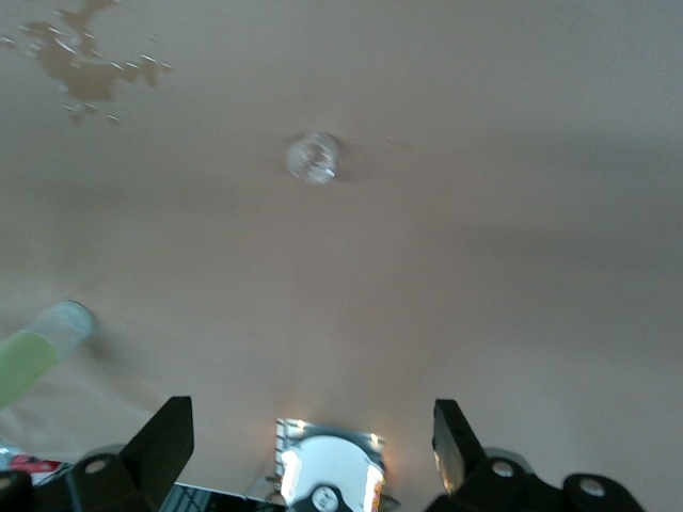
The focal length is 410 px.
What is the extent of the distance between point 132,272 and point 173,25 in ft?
1.180

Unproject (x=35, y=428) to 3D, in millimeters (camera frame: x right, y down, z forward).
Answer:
(-649, 359, 862)

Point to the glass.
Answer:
(314, 159)

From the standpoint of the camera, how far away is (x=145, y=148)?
0.536 meters

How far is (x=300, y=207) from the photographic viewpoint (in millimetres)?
546

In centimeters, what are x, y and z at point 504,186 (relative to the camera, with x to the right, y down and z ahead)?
(19.3, -8.7, 49.7)

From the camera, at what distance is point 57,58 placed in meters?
0.496

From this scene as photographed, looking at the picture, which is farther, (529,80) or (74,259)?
(74,259)

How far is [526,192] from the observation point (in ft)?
1.631

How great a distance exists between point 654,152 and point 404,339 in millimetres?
390

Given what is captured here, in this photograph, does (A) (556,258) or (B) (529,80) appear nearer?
(B) (529,80)

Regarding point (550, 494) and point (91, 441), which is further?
point (91, 441)

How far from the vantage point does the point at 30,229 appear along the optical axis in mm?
622

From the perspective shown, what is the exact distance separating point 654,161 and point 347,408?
1.847 ft

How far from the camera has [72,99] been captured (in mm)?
518

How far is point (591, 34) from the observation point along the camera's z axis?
414 millimetres

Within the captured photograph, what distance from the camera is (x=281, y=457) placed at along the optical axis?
799 millimetres

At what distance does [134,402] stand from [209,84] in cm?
61.2
